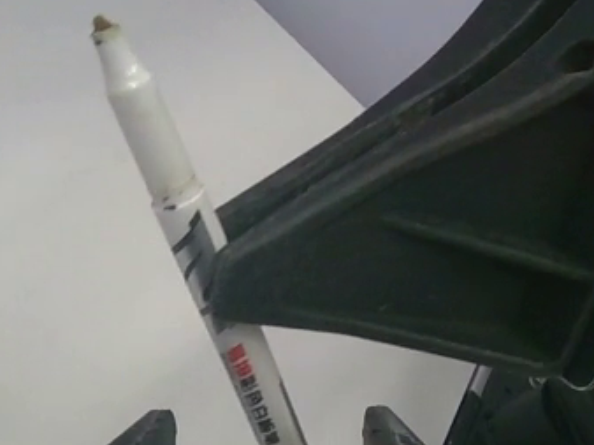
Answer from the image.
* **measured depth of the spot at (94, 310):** 38.7 centimetres
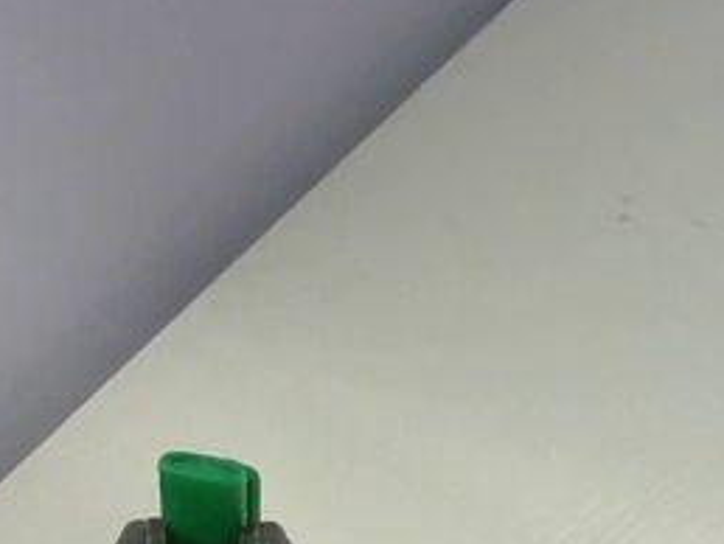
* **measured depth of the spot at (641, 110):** 65.6 centimetres
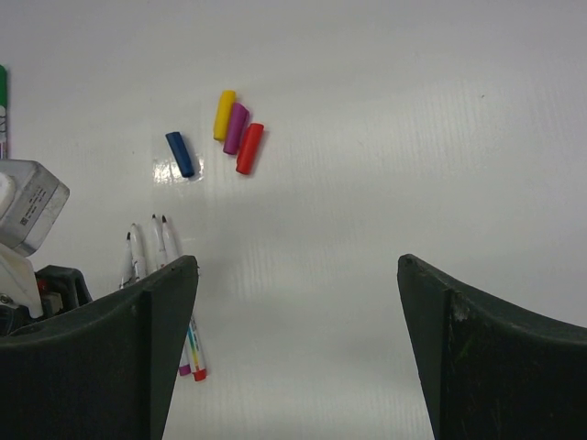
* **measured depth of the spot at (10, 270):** 16.1 centimetres
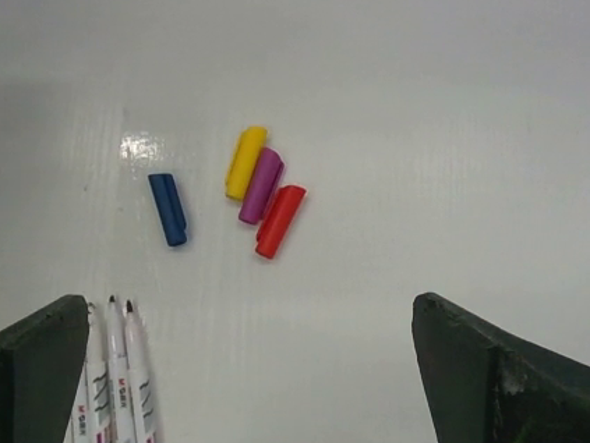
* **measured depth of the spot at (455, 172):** 31.3 centimetres
